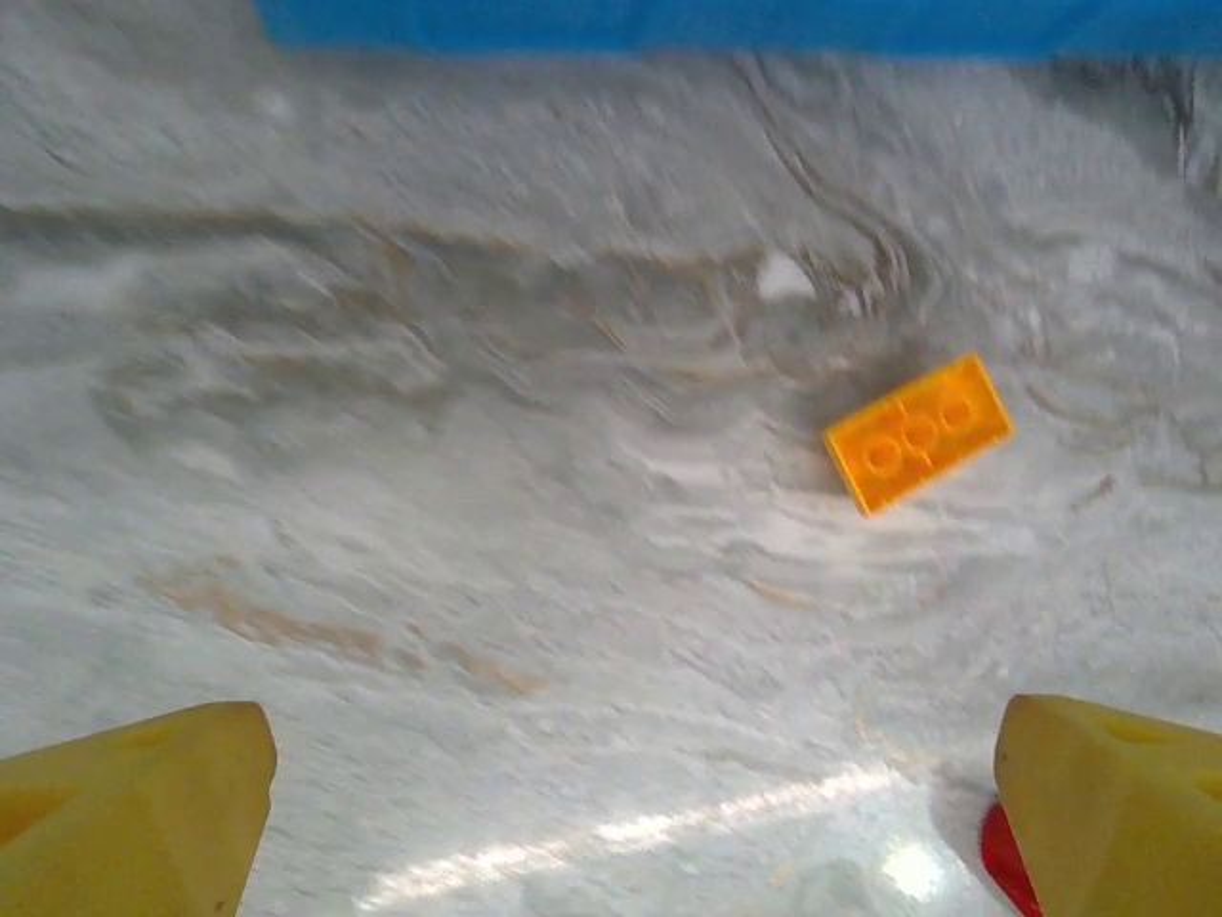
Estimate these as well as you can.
In the real world, how wide is the orange brick at (892, 447)?
Answer:
approximately 3.3 cm
Judging from the image, how far is the blue plastic tray at (443, 27) from the orange brick at (892, 447)?
Answer:
approximately 19.2 cm
